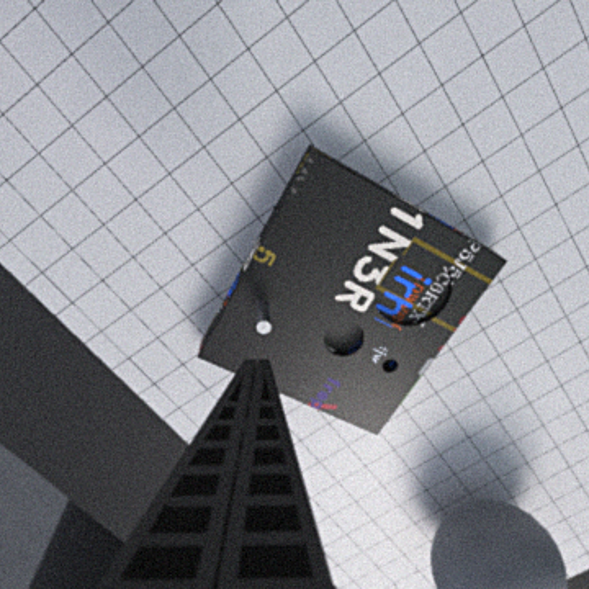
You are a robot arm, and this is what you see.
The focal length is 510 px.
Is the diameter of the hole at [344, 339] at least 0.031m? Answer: No
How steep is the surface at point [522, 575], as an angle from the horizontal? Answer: 47°
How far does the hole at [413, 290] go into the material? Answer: 0.004m
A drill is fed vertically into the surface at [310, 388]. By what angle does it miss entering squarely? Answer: 0°
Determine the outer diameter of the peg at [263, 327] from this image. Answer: 0.005m
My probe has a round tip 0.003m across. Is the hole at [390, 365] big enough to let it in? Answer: Yes
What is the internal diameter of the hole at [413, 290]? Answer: 0.030m
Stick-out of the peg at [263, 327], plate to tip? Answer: 0.018m
